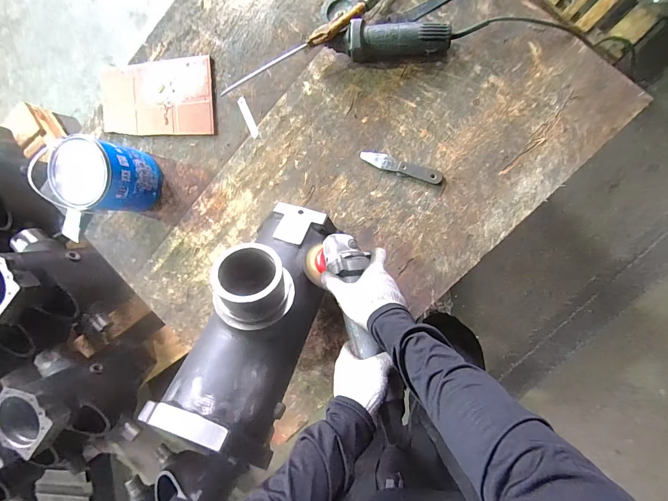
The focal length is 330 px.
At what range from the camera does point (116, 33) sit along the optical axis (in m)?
1.34

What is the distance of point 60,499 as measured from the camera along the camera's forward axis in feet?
4.88

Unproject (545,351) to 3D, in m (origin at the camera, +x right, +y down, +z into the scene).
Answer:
(0.756, 0.361, 1.196)

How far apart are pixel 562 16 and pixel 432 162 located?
0.79m

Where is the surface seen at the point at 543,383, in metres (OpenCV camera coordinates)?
(0.744, 0.473, 1.189)

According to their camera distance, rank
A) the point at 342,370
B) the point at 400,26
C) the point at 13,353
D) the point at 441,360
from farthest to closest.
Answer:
the point at 13,353 → the point at 400,26 → the point at 342,370 → the point at 441,360

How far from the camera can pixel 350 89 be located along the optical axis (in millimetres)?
746

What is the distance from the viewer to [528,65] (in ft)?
2.27

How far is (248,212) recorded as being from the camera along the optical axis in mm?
811

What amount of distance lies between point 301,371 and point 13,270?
32.71 inches

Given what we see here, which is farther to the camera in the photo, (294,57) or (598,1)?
(598,1)

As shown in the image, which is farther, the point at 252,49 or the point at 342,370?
the point at 252,49

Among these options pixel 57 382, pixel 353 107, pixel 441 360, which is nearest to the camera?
pixel 441 360

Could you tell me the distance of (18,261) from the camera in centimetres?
92.3

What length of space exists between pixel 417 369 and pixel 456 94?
0.60m

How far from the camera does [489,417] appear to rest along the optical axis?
30.7 centimetres

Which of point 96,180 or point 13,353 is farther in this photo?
point 13,353

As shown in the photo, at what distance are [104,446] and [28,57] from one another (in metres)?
1.75

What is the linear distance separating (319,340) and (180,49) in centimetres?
76.8

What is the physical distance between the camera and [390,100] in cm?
73.6

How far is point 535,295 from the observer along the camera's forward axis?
120.0cm

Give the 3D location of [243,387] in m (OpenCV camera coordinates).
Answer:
(-0.128, 0.194, 0.473)

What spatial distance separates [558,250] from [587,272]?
0.12 m
